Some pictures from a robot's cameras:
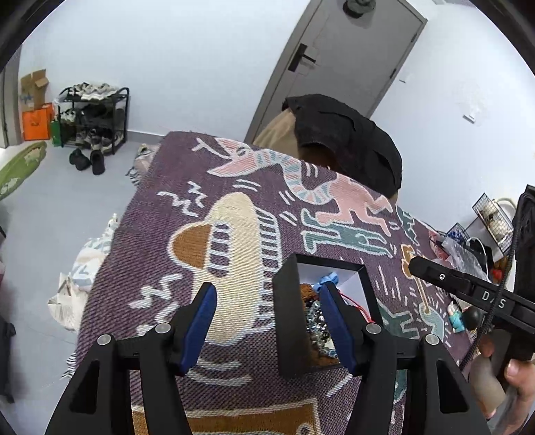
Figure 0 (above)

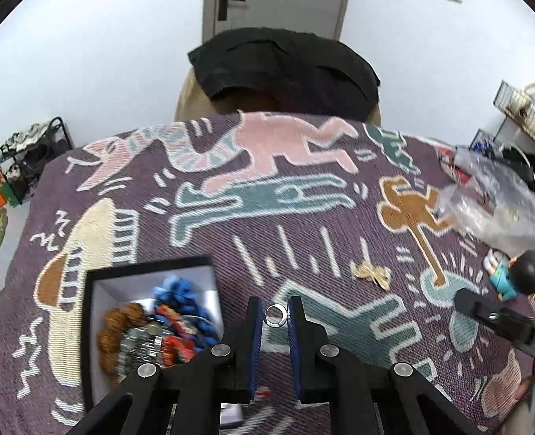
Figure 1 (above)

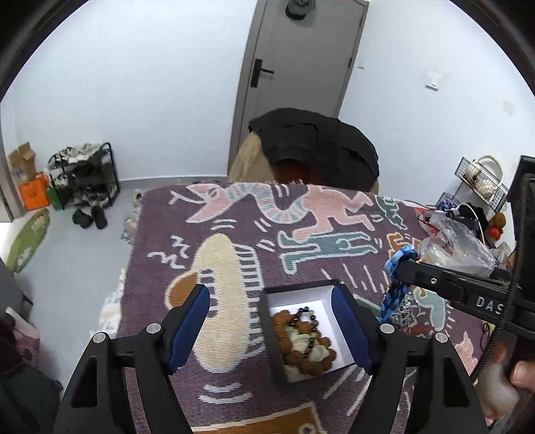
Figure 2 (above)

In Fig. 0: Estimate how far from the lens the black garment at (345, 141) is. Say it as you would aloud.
sixty centimetres

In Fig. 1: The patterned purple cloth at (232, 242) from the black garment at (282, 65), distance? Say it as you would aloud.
forty-six centimetres

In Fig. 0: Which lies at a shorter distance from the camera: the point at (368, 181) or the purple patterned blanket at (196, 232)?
the purple patterned blanket at (196, 232)

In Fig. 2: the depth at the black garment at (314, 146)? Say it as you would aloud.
sixty-one centimetres

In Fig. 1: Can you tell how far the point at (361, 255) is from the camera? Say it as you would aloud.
twenty-four centimetres

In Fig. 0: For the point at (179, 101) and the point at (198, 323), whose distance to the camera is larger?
the point at (179, 101)

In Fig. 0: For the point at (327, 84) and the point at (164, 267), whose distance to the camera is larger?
the point at (327, 84)

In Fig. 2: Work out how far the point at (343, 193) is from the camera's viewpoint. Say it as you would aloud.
forty-eight centimetres

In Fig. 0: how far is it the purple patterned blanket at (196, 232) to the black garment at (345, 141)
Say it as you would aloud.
fifty-four centimetres

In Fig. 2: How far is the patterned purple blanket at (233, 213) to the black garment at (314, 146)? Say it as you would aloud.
thirty-eight centimetres

